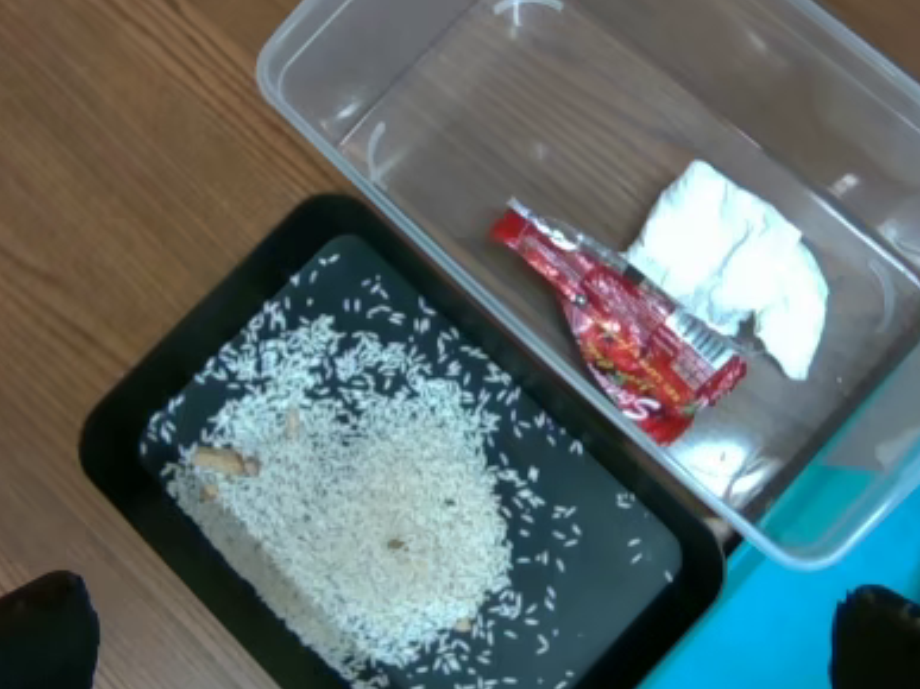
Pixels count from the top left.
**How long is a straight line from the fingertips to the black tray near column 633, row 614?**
31.5 centimetres

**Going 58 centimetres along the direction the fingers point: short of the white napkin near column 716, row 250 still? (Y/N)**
N

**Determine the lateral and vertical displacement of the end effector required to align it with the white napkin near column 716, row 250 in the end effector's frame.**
Right: 11.9 centimetres; down: 5.0 centimetres

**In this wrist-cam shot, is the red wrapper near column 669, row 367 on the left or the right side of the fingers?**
Right

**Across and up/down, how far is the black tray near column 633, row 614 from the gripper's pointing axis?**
Right: 8.2 centimetres; down: 21.6 centimetres

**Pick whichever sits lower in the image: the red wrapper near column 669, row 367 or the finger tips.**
The finger tips

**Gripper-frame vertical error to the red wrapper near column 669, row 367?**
Down: 9.6 centimetres

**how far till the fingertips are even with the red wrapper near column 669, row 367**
25.0 centimetres

